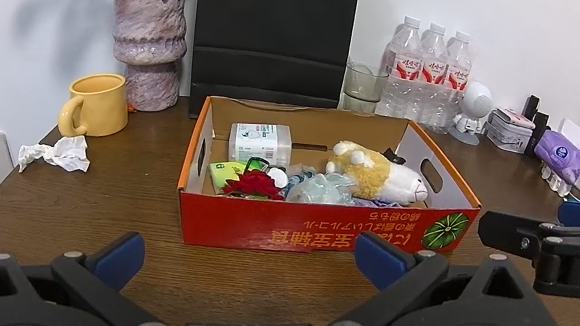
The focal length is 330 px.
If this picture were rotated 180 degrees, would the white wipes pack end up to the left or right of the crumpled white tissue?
left

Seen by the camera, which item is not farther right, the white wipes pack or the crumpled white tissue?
the crumpled white tissue

